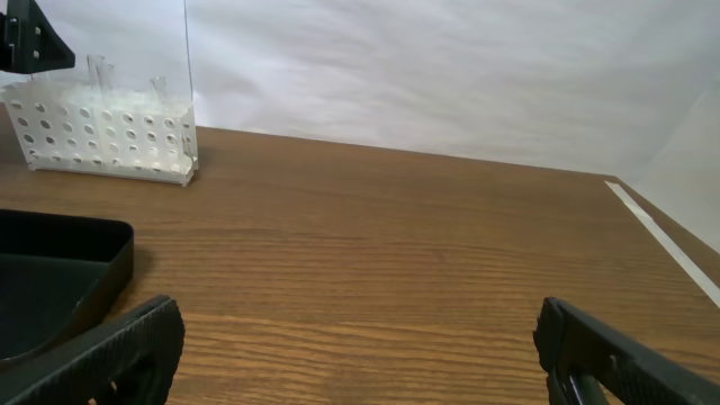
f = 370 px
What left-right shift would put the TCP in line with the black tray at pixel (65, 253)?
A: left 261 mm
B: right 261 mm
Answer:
A: left 261 mm
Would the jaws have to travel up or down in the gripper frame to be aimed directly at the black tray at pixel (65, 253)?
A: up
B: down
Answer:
B: down
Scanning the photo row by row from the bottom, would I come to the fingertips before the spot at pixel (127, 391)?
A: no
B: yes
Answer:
A: no
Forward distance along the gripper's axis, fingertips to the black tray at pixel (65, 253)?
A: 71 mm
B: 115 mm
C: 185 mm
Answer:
C: 185 mm
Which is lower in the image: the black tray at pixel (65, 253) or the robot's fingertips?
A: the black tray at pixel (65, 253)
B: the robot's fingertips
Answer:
B: the robot's fingertips
